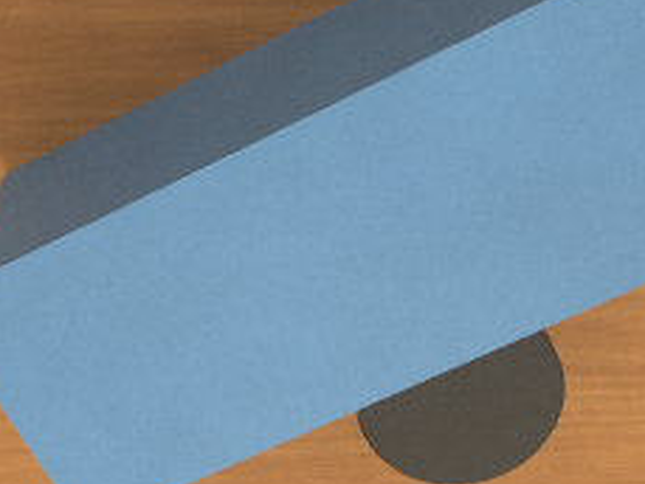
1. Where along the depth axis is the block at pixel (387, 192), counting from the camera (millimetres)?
203 mm
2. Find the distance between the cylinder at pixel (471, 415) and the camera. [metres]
0.265 m
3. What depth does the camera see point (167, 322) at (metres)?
0.210 m
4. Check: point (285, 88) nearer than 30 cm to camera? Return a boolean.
true
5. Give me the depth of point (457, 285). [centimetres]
21.0 cm
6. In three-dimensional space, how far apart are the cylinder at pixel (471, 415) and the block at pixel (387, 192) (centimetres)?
8.0 cm
